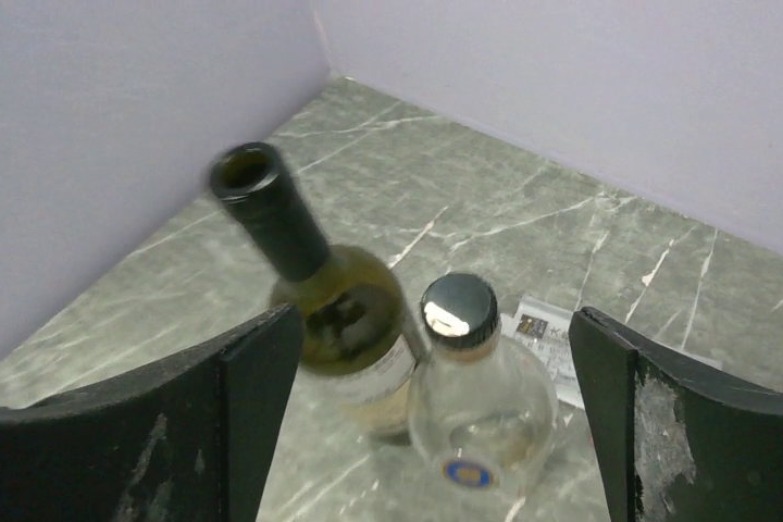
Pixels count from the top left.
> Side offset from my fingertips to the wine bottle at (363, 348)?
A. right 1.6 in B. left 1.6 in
B
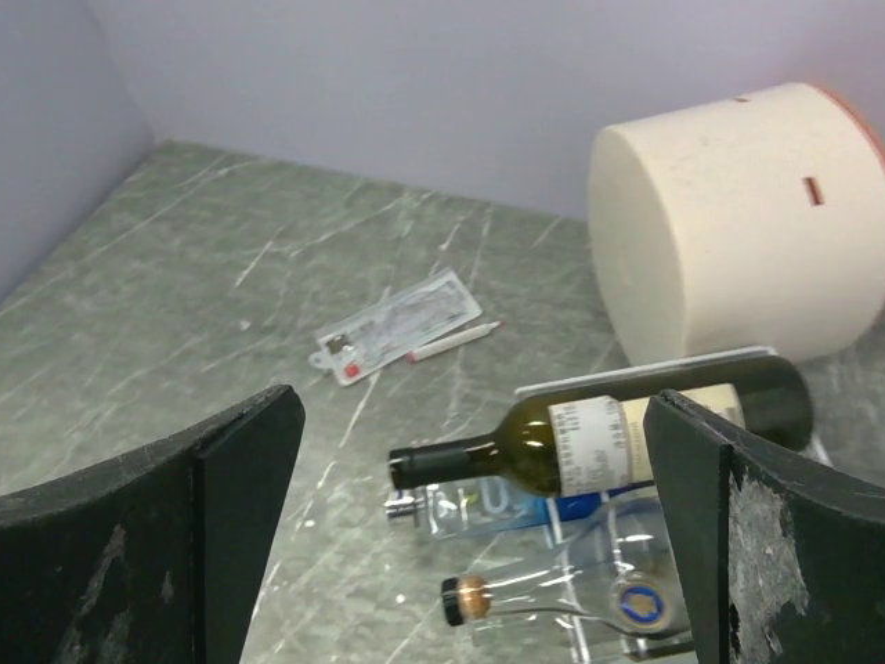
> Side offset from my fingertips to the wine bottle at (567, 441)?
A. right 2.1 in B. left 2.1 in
A
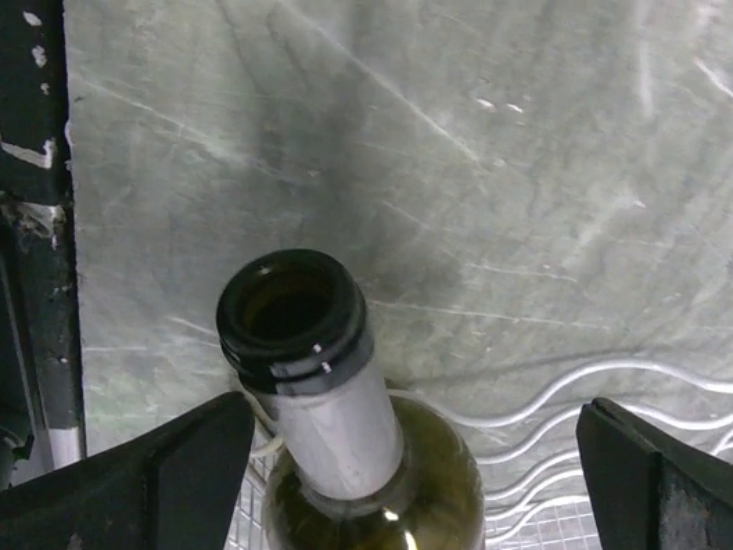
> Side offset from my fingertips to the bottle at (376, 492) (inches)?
left 0.4 in
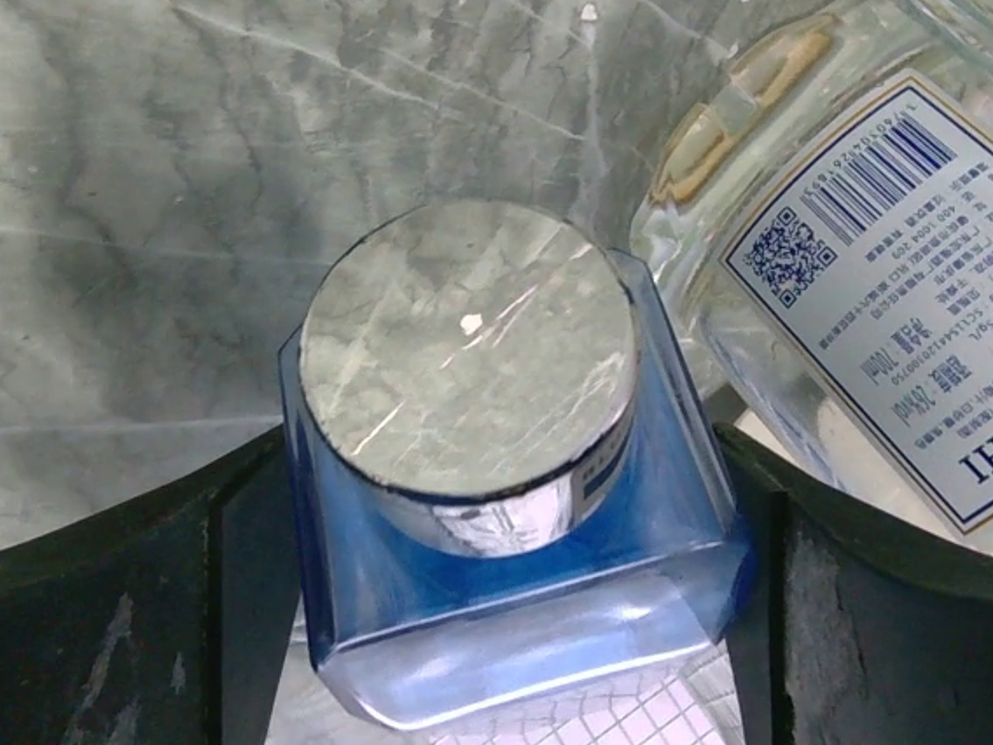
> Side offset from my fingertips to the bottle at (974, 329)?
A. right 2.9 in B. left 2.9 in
A
